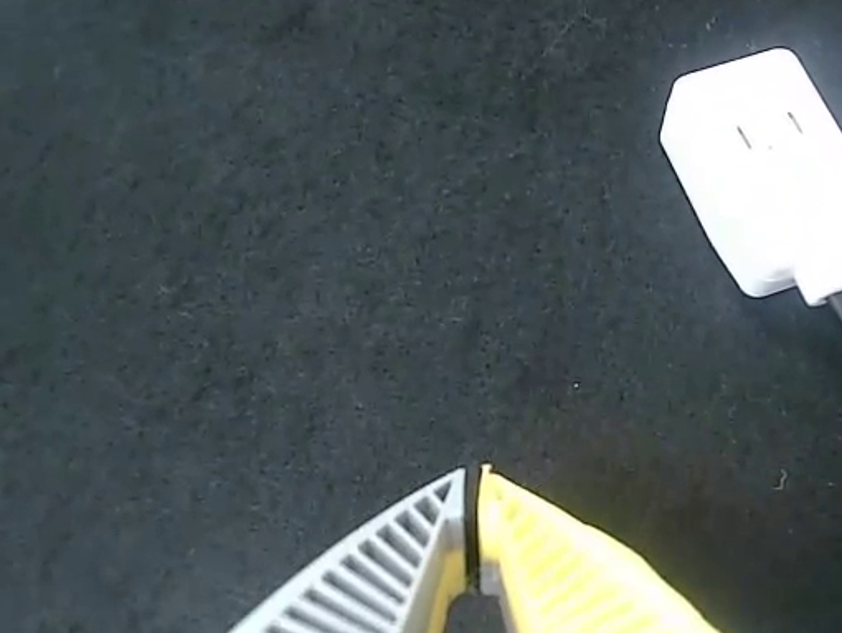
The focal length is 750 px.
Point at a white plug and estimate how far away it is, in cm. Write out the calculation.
Location: (771, 177)
Endpoints: (717, 66), (831, 294)
Size in pixels = sqrt((831 - 717)^2 + (294 - 66)^2) = 255 px
True size: about 5.5 cm
Distance = focal length * true size / size in pixels = 750 * 5.5 / 255 = 16.2 cm
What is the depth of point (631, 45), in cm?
18.8
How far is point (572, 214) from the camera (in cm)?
17.6
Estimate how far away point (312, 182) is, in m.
0.179
